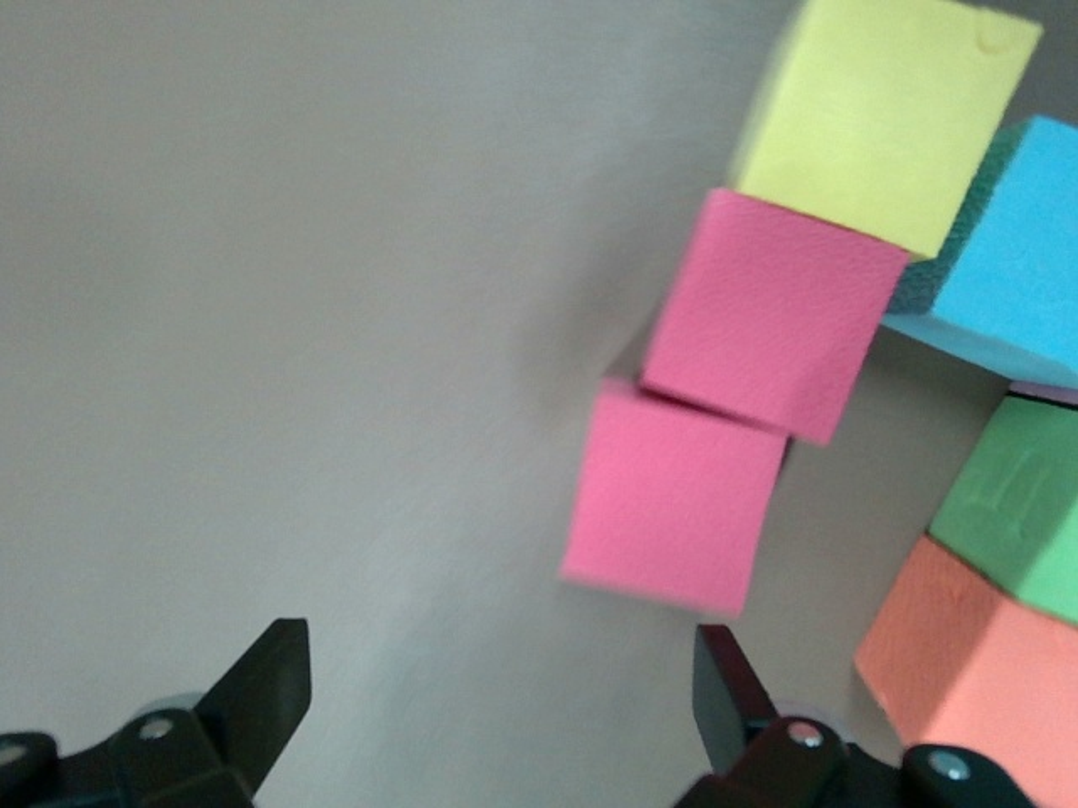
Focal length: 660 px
Which way the pink block at column 780, row 295 moves to reach the green block at column 1008, row 514, left or right in the image: right.
In image terms, the vertical direction the pink block at column 780, row 295 must move to reach the pale yellow block at column 885, row 93 is up.
To get to the spot where the green block at column 1008, row 514 is, the pale yellow block at column 885, row 93 should go, by the camera's axes, 6 cm right, 12 cm down and 4 cm forward.
